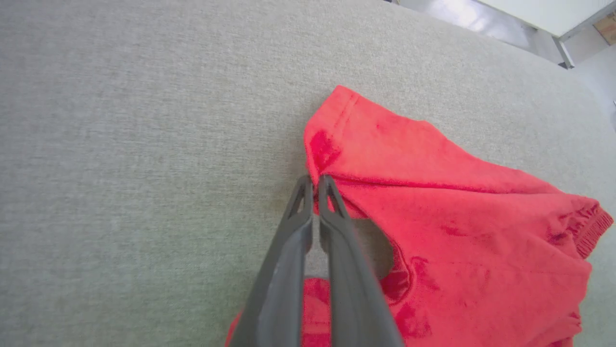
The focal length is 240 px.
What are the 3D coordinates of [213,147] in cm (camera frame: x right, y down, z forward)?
(-5.8, -1.0, 14.8)

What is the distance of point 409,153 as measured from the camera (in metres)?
0.187

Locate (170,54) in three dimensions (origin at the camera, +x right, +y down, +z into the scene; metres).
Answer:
(-0.093, -0.075, 0.158)

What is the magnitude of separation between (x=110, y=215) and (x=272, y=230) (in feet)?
0.286

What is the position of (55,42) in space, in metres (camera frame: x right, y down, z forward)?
(-0.157, -0.076, 0.138)

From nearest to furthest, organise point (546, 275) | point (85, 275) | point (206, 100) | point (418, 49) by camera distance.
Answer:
1. point (85, 275)
2. point (206, 100)
3. point (546, 275)
4. point (418, 49)

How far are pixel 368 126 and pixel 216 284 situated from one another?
148 mm

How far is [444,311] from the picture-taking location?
0.520 feet

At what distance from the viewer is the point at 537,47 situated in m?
1.141

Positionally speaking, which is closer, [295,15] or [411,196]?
[411,196]

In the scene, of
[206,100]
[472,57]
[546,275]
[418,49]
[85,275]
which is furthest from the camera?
[472,57]

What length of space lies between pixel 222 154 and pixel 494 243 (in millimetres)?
218

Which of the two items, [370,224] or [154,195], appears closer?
[154,195]

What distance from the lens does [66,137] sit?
12.5 cm

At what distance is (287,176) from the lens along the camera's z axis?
158 mm

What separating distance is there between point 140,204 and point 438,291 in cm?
19.9

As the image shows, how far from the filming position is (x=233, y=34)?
180 mm

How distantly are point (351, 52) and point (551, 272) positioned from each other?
262 millimetres

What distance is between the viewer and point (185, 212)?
0.437ft

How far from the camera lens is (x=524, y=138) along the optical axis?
0.270 m

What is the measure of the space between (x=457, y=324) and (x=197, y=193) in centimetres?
19.5

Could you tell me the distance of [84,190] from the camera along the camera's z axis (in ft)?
0.398

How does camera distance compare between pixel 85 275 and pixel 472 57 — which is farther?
pixel 472 57
